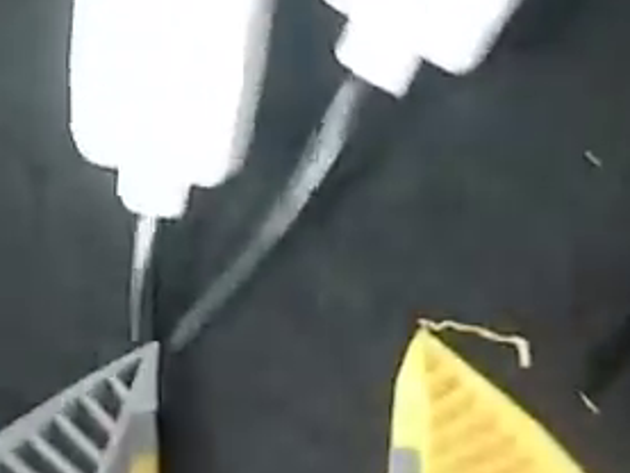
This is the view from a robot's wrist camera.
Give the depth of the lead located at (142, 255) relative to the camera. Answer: Roughly 192 mm.
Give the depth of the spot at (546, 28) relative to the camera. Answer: Roughly 173 mm.
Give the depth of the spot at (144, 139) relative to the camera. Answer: Roughly 172 mm.
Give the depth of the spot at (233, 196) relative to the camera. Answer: Roughly 188 mm.
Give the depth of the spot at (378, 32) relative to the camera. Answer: Roughly 162 mm.
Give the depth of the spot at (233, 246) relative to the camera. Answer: Roughly 189 mm.
